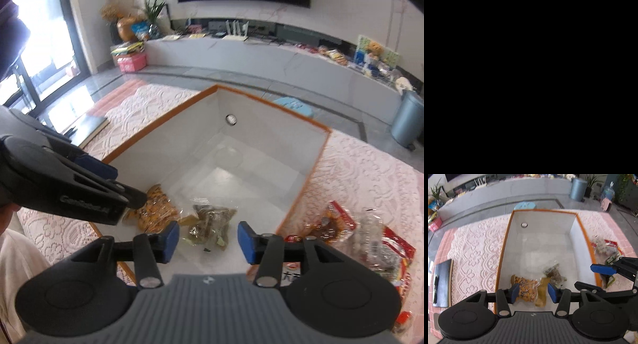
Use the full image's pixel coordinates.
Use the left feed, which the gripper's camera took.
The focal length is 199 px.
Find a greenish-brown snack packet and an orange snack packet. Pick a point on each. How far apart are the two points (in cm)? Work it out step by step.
Greenish-brown snack packet: pixel (212, 223), depth: about 25.9 cm
Orange snack packet: pixel (156, 211), depth: about 28.1 cm
Gap across the image: about 8.1 cm
Depth gap = 28.1 - 25.9 = 2.2 cm
Straight-line distance = sqrt(gap across the image^2 + depth gap^2) = sqrt(8.1^2 + 2.2^2) = 8.4 cm
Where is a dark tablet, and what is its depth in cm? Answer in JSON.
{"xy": [90, 127], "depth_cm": 45.8}
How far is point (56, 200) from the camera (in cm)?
7.1
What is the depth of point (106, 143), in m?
0.426
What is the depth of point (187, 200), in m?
0.317
